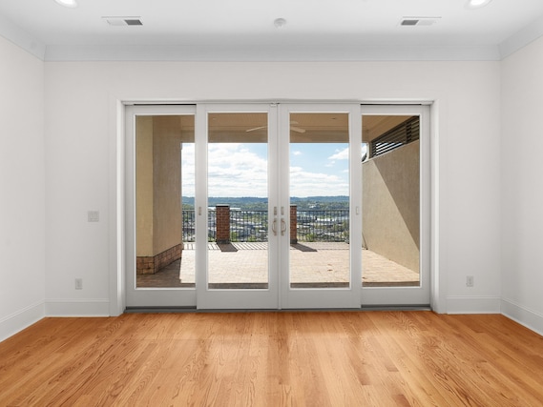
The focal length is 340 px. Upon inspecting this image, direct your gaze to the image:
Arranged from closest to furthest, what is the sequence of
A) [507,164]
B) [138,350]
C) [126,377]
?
[126,377] < [138,350] < [507,164]

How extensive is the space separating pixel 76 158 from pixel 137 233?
0.99 m

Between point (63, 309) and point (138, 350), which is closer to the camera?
point (138, 350)

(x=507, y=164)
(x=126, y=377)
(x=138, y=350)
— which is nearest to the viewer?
(x=126, y=377)

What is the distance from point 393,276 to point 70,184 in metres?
3.63

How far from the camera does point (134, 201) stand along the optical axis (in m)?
3.82

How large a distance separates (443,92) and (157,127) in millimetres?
3126

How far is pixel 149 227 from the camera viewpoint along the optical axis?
12.6 feet

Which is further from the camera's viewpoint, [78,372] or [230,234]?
[230,234]

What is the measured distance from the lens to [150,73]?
366 cm

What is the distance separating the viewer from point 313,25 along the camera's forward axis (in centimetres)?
319

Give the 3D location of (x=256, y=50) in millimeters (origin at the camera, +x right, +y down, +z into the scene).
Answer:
(-159, -1613, 3626)

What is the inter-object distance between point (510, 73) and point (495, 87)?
0.18 metres

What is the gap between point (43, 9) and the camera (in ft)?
9.78

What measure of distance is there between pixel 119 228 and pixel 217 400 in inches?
89.2

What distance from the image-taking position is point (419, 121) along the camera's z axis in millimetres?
3773

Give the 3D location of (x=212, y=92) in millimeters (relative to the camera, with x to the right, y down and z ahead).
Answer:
(-626, -1177, 3665)

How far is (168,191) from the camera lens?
3851mm

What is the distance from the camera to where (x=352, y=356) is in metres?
2.65

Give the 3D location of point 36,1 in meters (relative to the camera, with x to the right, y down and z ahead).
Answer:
(-1.92, -1.66, 2.87)

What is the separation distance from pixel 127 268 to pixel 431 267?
11.0 ft

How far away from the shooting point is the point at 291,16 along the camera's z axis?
305cm

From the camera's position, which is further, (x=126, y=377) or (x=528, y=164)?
(x=528, y=164)
